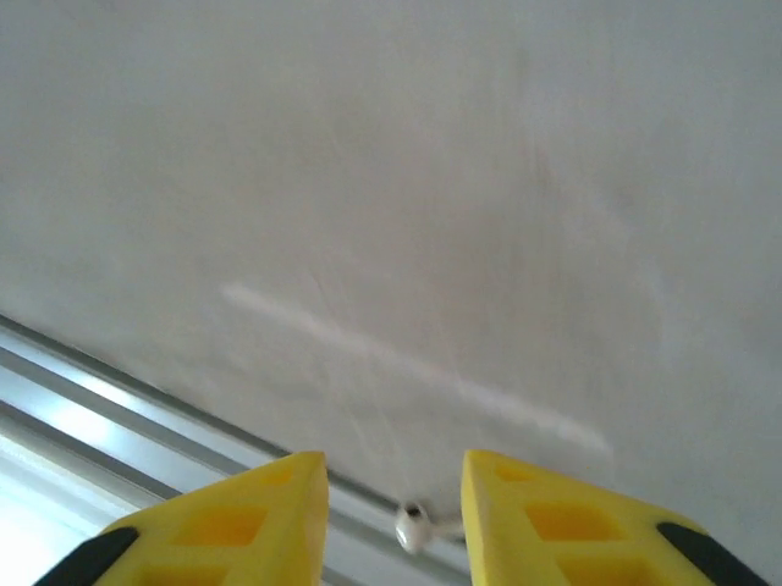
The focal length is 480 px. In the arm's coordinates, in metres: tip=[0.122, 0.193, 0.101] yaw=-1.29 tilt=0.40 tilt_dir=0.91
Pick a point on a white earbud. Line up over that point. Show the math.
White earbud: pixel (411, 529)
Spot straight below the gripper: (452, 352)
Offset right in the picture ≈ -0.017 m
Offset up in the picture ≈ -0.077 m
Picture right, in the arm's axes = (cos(yaw), sin(yaw)) = (cos(-1.29), sin(-1.29)) = (0.277, -0.961)
Picture up, in the arm's axes = (-sin(yaw), cos(yaw)) = (0.961, 0.277)
Move = offset right · picture right + offset up · picture up = -0.017 · (0.277, -0.961) + (-0.077) · (0.961, 0.277) = (-0.079, -0.005) m
Goal = tip + move = (0.122, 0.193) + (-0.079, -0.005) = (0.043, 0.188) m
Length of the move = √((-0.079)² + (-0.005)²) = 0.079 m
Lined up before the move (within 0.02 m)? 0.079 ≥ 0.02, so no
